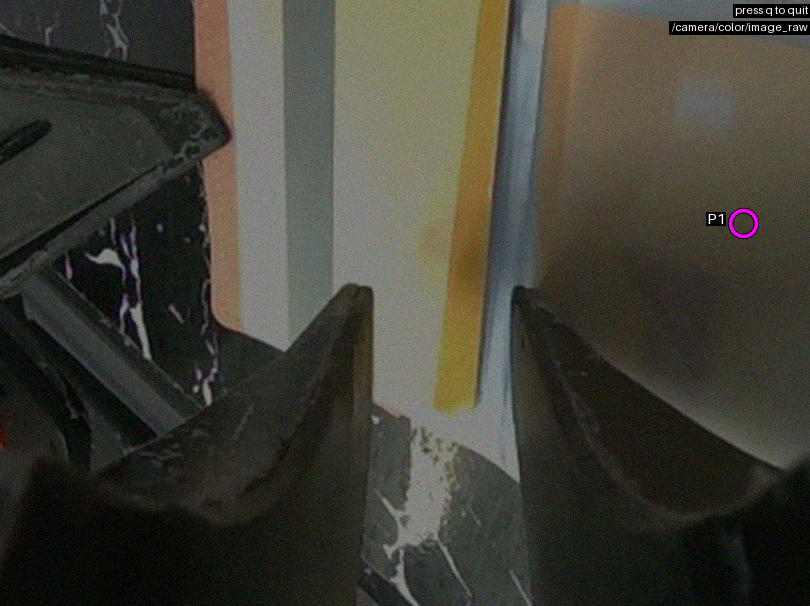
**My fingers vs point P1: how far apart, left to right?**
Right 0.041 meters.

